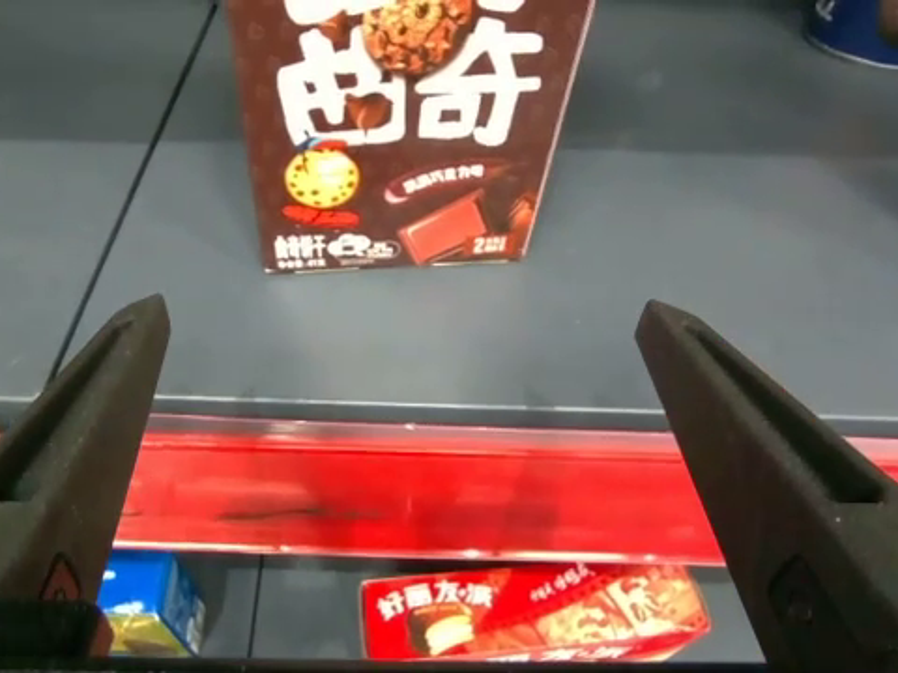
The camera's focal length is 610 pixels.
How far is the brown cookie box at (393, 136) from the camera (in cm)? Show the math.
Physical span ≈ 9.1 cm
Edges: (246, 136), (556, 136)
Span in the image = 556 − 246 = 310 px
Depth = focal length × physical span / span in the image = 610 × 9.1 / 310 = 17.9 cm
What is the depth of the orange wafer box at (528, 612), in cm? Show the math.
Physical span ≈ 24.5 cm
Edges: (363, 612), (706, 612)
Span in the image = 706 − 363 = 343 px
Depth = focal length × physical span / span in the image = 610 × 24.5 / 343 = 43.6 cm
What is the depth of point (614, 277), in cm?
21.3
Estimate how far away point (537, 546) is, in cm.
18.7
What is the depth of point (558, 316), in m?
0.202
